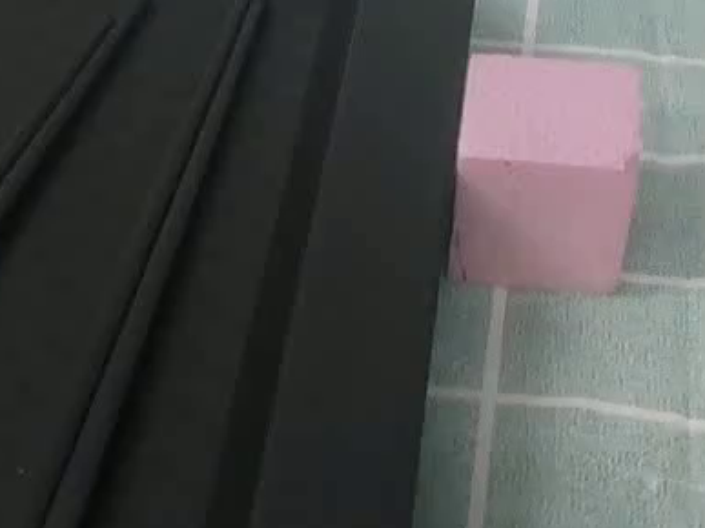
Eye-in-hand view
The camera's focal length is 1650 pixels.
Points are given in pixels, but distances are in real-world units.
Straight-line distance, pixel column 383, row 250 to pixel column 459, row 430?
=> 4 cm.
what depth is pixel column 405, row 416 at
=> 28 cm.
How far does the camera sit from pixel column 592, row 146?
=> 34 cm.
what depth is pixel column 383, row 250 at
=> 32 cm.
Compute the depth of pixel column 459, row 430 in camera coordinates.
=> 33 cm.
